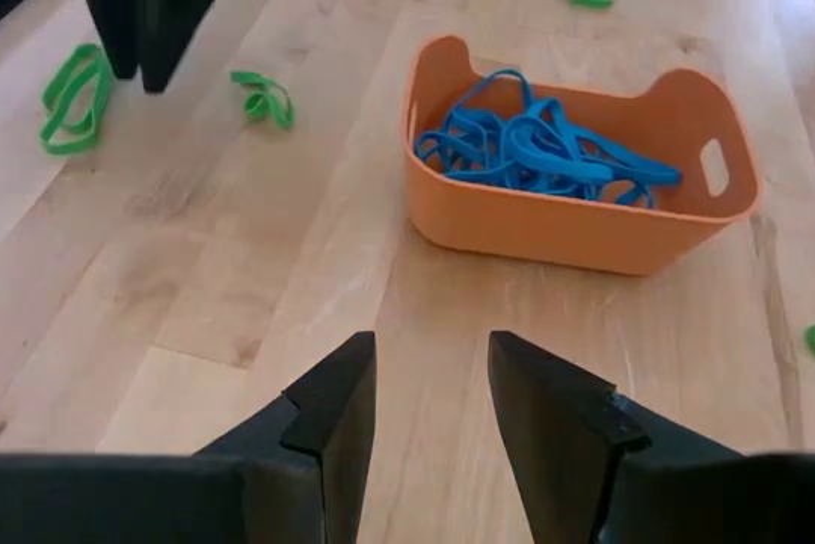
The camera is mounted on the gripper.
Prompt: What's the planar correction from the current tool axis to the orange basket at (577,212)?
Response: 0.067 metres to the right, then 0.012 metres up

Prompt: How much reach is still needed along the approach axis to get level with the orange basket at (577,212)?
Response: 0.102 metres

